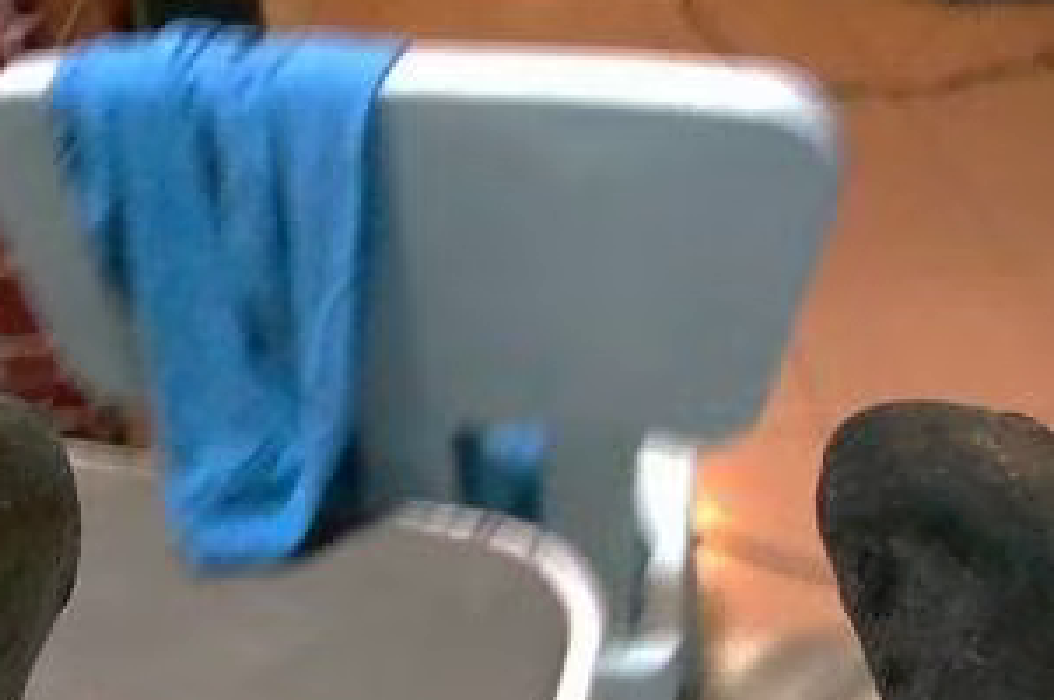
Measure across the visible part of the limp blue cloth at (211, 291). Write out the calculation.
Real span ≈ 24.8 cm
Edges: (195, 565), (228, 30)
Apparent span = √((228 − 195)² + (565 − 30)²) = 536 px
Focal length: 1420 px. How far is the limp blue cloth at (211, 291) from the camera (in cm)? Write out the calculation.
Distance = focal length × real span ÷ apparent span = 1420 × 24.8 ÷ 536 = 65.7 cm
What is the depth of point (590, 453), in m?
0.678
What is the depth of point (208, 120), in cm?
59.1
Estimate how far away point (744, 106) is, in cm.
55.3
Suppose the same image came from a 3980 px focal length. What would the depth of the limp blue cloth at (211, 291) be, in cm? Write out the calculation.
Distance = focal length × real span ÷ apparent span = 3980 × 24.8 ÷ 536 = 184.1 cm
